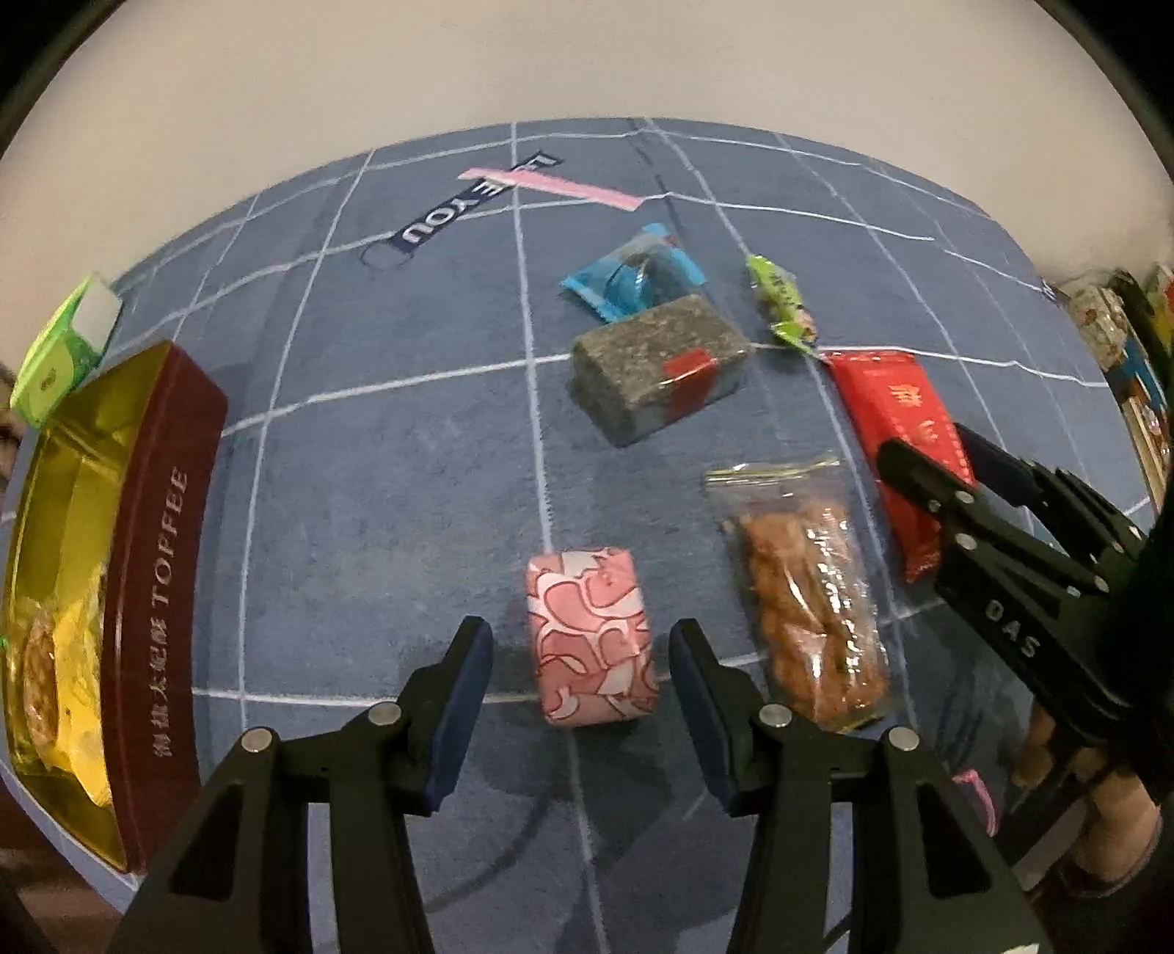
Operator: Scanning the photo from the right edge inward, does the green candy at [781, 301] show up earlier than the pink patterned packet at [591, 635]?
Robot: yes
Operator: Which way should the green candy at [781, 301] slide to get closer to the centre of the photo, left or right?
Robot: left
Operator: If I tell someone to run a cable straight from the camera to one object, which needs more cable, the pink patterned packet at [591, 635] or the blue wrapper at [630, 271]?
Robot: the blue wrapper
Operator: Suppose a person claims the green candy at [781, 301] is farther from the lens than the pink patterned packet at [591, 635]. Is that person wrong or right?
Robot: right
